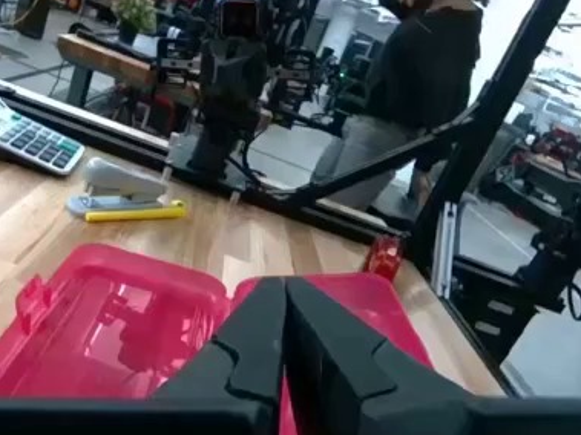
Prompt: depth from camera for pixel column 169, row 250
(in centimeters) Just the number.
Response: 53.5

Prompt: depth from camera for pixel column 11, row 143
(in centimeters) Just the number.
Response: 56.4

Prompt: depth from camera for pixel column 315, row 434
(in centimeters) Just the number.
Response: 8.0

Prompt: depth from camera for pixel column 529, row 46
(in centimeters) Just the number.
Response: 72.5

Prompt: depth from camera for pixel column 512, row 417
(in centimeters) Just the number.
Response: 3.7

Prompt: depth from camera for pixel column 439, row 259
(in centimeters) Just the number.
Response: 78.7

